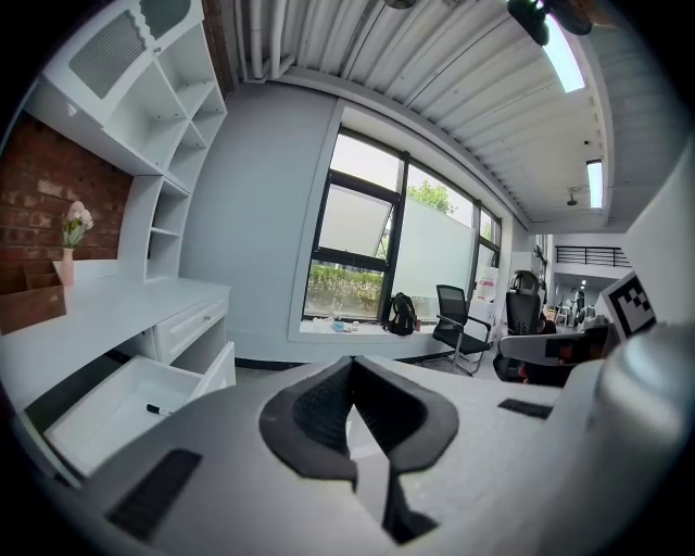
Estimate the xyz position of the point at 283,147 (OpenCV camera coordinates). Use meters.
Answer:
(-0.548, -1.087, 1.124)

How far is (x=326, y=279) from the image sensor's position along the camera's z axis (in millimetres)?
1639

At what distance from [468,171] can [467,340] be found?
2423 millimetres

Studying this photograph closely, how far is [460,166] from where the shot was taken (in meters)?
1.871

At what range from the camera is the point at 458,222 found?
2290mm

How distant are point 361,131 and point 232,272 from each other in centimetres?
207.6

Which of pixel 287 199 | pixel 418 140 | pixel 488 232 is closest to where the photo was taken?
pixel 287 199

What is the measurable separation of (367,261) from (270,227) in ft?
3.370

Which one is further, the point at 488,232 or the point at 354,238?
the point at 488,232

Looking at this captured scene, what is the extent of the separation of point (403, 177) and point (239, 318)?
2311 millimetres

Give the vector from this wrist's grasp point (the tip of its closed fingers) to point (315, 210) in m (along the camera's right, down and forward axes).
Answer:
(-0.282, -0.590, 1.164)

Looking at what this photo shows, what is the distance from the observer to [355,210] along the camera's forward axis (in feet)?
5.708

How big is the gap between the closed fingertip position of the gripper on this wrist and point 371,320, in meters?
1.807

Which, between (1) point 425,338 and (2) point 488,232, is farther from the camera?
(2) point 488,232

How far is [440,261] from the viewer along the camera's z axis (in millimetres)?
2167

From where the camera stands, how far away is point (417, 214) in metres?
1.968

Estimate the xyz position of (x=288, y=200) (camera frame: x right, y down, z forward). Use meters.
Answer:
(-0.479, -0.597, 1.189)

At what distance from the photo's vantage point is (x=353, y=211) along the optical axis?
1.732 m

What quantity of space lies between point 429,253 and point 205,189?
2494 mm

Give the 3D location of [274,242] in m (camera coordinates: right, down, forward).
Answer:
(-0.571, -0.253, 1.179)

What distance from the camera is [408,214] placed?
6.290ft

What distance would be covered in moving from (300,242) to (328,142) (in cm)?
97.6

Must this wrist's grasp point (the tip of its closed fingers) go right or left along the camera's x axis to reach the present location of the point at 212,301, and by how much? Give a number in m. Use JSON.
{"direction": "left", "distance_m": 0.640}

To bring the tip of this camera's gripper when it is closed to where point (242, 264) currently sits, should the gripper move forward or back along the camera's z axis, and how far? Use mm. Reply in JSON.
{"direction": "forward", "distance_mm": 994}

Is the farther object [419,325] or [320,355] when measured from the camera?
[419,325]

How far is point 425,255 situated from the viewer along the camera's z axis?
2.051 meters

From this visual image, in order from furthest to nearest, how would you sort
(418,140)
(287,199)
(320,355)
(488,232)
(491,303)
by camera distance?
1. (488,232)
2. (491,303)
3. (418,140)
4. (320,355)
5. (287,199)
